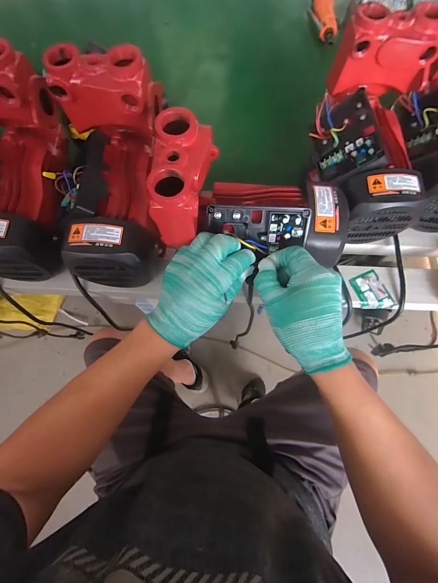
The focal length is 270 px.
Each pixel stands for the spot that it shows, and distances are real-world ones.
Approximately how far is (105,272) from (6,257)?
0.402ft

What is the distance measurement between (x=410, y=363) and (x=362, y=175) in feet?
3.38

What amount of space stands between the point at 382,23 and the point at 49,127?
457 mm

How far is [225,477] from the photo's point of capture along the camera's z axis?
329 mm

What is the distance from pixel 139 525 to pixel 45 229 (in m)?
0.38

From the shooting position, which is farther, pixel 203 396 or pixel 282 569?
pixel 203 396

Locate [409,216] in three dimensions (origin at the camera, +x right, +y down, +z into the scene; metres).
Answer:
(0.265, -0.105, 0.372)

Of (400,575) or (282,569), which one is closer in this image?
(282,569)

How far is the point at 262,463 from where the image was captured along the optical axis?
1.359ft

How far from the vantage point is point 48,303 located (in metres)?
1.16

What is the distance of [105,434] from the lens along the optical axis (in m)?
0.32

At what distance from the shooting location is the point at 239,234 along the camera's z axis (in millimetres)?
349

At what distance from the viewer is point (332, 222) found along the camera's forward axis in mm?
333

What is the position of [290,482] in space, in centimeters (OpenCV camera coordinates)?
(11.7, 31.4, 43.7)

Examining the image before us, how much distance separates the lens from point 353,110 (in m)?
0.39

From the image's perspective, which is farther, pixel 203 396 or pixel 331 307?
pixel 203 396

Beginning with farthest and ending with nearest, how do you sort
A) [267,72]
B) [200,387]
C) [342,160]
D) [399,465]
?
[200,387], [267,72], [342,160], [399,465]

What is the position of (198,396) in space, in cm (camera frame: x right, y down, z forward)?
(-8.7, 43.7, 110.8)

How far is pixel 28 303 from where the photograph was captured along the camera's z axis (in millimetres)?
1122

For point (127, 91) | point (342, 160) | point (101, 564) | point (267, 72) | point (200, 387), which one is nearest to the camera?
point (101, 564)

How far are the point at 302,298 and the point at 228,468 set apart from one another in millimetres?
251

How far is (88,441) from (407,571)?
1.132ft

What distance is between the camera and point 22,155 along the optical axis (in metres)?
0.38
